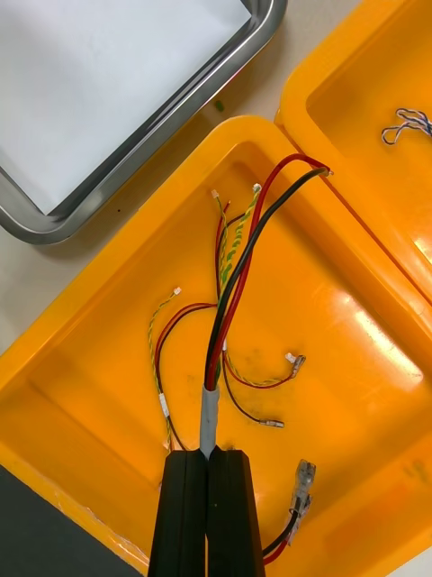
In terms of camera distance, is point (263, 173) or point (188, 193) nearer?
point (188, 193)

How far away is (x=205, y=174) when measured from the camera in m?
0.213

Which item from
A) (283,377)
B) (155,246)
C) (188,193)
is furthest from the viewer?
(283,377)

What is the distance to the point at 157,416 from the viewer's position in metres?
0.326

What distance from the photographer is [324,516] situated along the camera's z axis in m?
0.348

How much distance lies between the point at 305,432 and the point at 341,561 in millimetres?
110

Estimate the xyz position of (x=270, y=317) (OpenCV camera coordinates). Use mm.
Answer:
(53, 25, 302)

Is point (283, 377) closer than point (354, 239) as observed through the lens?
No

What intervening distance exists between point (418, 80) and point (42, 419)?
0.400 metres

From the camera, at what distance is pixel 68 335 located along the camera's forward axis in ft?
1.010

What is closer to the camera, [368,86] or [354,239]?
[354,239]

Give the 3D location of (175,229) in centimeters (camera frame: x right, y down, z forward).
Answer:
(-2.7, -4.7, 28.5)

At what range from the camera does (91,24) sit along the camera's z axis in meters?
0.250

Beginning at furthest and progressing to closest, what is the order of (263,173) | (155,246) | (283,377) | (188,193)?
1. (283,377)
2. (155,246)
3. (263,173)
4. (188,193)

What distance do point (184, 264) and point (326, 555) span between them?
293 mm

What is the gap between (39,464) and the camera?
26.9cm

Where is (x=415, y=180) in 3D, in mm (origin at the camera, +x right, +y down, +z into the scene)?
(161, -83, 274)

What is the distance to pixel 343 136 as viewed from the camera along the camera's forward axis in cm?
26.7

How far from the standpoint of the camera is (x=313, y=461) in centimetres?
33.7

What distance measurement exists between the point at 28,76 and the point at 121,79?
0.069m

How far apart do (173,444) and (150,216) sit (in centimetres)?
22.1

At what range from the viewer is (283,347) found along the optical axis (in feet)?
1.011

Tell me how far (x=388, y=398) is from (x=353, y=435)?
0.156 feet
